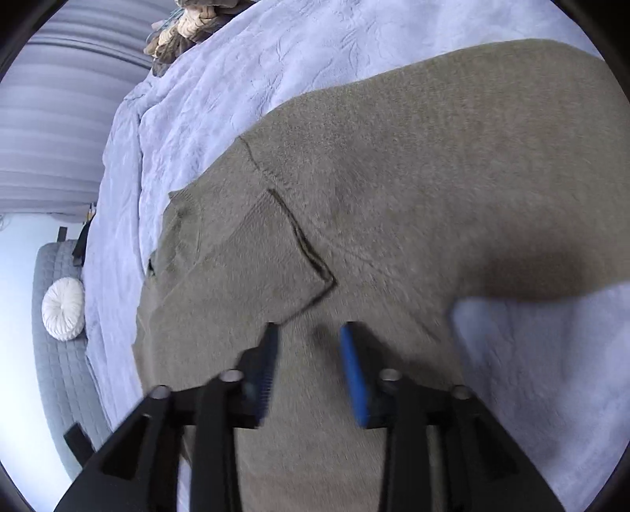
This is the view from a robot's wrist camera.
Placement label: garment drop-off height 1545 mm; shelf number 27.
Quick one: depth of pixel (434, 317)? In mm, please. Digits only. 106
Give me the range from the camera to pixel (175, 247). In mm, please. Digits only. 235
i need the depth for pixel (369, 92)
In mm, please. Digits only. 121
Camera-to-sweater at (433, 177) range? In mm, please. Digits only. 105
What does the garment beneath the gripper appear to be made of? The garment appears to be made of a soft knitted fabric.
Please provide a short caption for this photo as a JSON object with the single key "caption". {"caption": "A robotic gripper positioned above a garment laid out on a bed"}
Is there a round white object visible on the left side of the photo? Yes, there is.
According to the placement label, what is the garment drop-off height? The garment drop-off height is 1545 mm.
